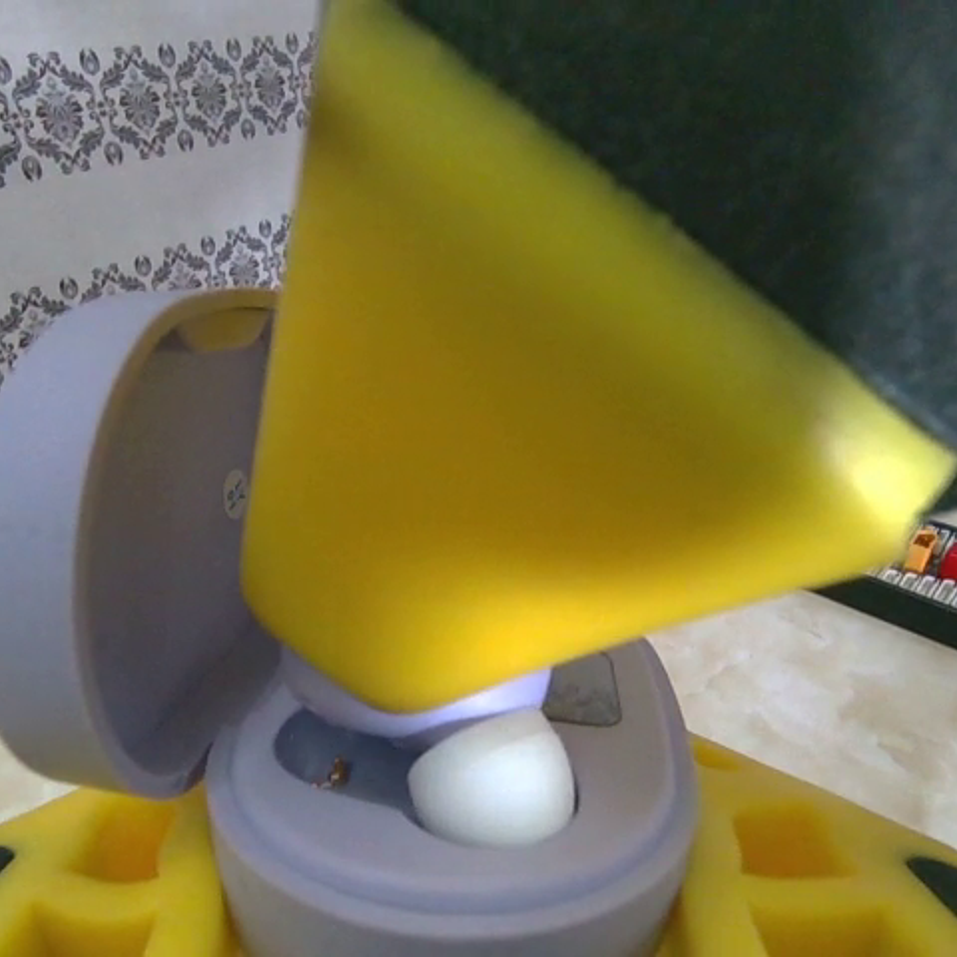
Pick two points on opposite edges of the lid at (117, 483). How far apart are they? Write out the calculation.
Physical span ≈ 3.4 cm
Endpoints: (115, 295), (121, 787)
Span in pixels = sqrt((121 - 115)^2 + (787 - 295)^2) = 492 px
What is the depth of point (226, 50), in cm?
58.1
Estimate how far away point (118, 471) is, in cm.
5.9
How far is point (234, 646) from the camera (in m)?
0.080
